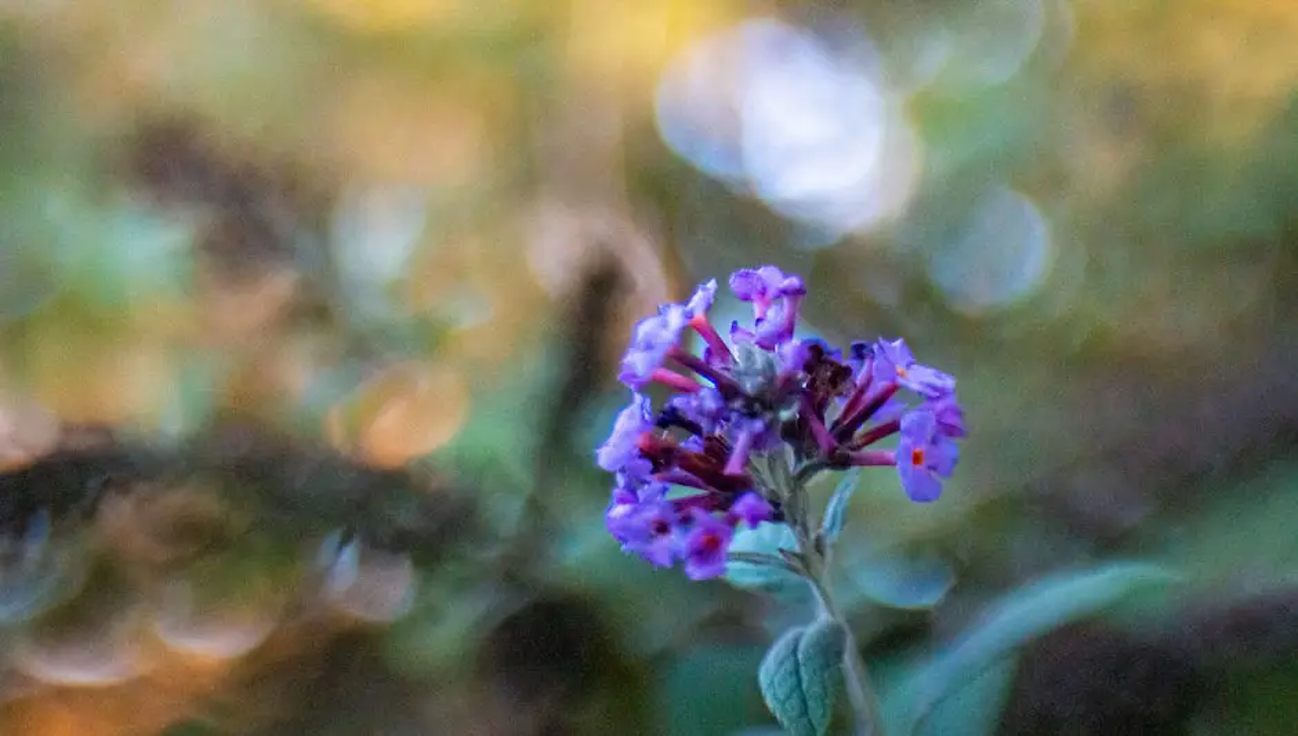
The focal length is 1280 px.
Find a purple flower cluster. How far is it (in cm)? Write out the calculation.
Pixel: (760, 421)
Endpoints: (597, 460), (950, 377)
Size in the image = √((950 - 597)² + (460 - 377)²) = 363 px
Actual size ≈ 3.5 cm
Distance = focal length × actual size / size in the image = 1280 × 3.5 / 363 = 12.3 cm
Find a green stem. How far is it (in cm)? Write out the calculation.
Pixel: (852, 651)
Endpoints: (794, 490), (874, 733)
Size in the image = √((874 - 794)² + (733 - 490)²) = 256 px
Actual size ≈ 2.6 cm
Distance = focal length × actual size / size in the image = 1280 × 2.6 / 256 = 13.0 cm
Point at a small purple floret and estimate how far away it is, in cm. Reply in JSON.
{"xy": [924, 456], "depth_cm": 12.1}
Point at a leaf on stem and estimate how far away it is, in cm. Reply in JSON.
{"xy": [838, 507], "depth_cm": 13.1}
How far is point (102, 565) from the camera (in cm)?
16.7
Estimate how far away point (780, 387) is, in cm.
12.3
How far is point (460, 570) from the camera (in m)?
0.166
